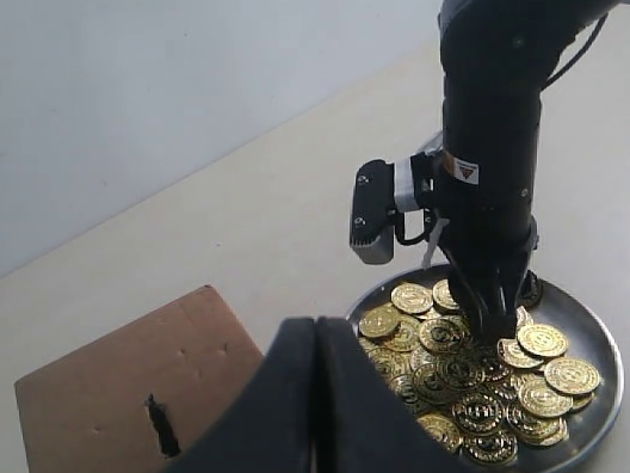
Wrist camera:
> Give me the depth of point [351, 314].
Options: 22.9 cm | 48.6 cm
48.6 cm
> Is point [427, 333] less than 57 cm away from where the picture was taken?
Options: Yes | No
Yes
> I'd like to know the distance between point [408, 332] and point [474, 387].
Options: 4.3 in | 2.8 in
2.8 in
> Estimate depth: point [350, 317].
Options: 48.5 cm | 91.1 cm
48.5 cm
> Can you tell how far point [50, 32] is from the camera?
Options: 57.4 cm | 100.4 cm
57.4 cm
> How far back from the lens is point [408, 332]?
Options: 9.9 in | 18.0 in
18.0 in
